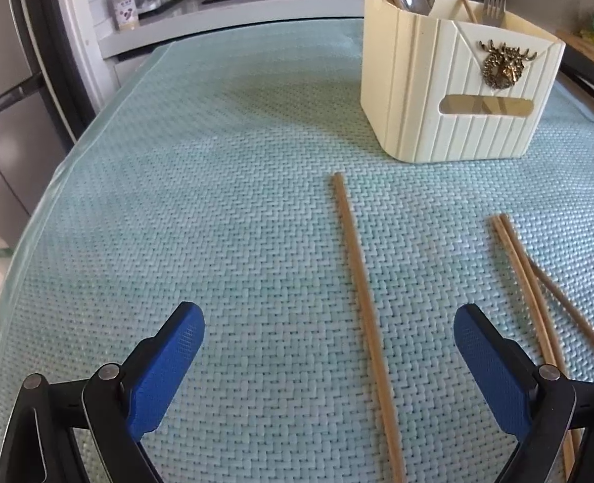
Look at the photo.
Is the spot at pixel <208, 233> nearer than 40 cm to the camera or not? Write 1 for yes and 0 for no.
1
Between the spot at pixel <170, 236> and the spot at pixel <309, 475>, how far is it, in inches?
7.1
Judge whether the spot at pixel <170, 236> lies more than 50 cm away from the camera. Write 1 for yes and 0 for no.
0
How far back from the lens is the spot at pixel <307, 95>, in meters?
0.324
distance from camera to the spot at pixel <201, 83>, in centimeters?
37.4
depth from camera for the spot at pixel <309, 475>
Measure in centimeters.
12.0
